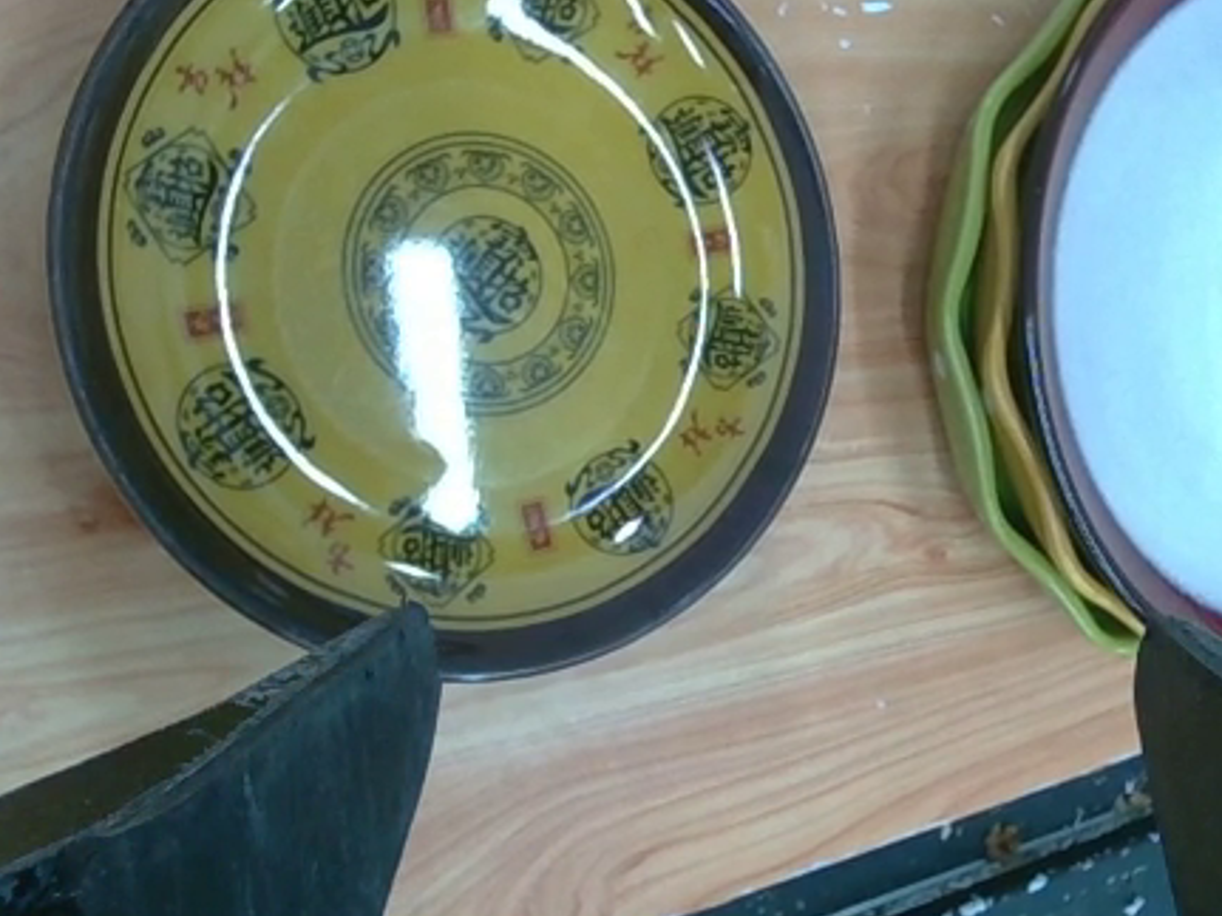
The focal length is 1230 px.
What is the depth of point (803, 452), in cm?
27.4
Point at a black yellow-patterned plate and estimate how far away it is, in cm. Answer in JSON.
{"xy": [443, 270], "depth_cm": 23.6}
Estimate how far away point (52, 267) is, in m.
0.187
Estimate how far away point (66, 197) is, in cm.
18.8
